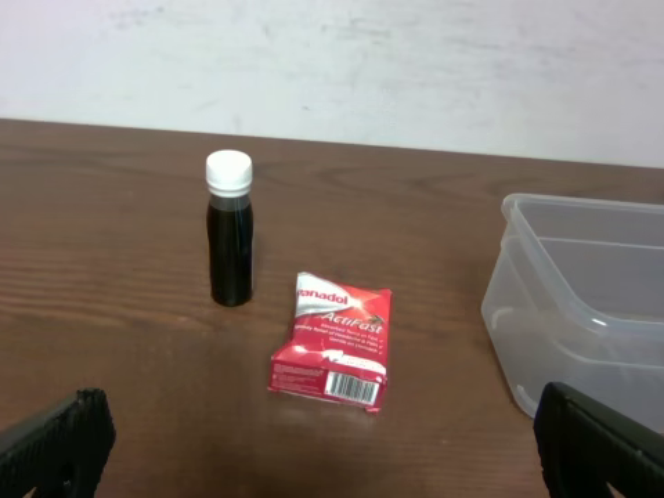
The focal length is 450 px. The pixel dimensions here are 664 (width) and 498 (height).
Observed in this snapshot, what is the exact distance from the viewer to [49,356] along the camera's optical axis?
0.910ft

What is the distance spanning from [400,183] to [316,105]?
14.2 centimetres

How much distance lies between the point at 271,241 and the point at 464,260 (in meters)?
0.178

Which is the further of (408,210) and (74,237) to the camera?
(408,210)

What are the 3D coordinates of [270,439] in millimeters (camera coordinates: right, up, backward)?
(-36, -109, -256)

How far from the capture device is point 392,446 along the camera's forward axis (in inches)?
10.42

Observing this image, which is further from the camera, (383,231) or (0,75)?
(0,75)

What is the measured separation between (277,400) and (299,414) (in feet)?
0.054

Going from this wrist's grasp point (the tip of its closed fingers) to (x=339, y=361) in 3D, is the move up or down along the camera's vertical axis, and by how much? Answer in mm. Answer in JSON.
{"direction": "down", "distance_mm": 33}

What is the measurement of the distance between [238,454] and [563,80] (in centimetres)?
55.9

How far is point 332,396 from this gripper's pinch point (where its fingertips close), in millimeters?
191

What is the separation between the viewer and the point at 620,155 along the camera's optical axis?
0.626 m

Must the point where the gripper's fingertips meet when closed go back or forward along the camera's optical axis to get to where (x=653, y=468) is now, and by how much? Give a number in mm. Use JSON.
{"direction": "back", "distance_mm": 30}

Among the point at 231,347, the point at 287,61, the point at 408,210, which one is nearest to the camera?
the point at 231,347

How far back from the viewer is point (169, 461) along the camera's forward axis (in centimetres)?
23.7

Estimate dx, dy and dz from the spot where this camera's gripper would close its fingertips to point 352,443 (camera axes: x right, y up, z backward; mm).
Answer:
(17, -80, -167)

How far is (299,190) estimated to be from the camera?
484mm

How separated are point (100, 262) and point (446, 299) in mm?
283

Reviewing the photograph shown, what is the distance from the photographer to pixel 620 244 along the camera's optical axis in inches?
13.76

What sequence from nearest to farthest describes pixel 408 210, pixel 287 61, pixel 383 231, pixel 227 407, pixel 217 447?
pixel 217 447 → pixel 227 407 → pixel 383 231 → pixel 408 210 → pixel 287 61

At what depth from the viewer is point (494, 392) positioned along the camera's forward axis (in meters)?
0.306

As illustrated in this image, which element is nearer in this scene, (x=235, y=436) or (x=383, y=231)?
(x=235, y=436)

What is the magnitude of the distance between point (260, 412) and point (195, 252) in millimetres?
163

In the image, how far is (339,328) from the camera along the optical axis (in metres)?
0.284

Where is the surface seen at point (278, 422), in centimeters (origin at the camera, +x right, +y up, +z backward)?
(-3.2, -10.3, -26.6)

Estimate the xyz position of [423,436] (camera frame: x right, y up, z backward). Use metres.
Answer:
(0.055, -0.113, -0.273)

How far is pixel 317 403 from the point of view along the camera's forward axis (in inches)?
11.03
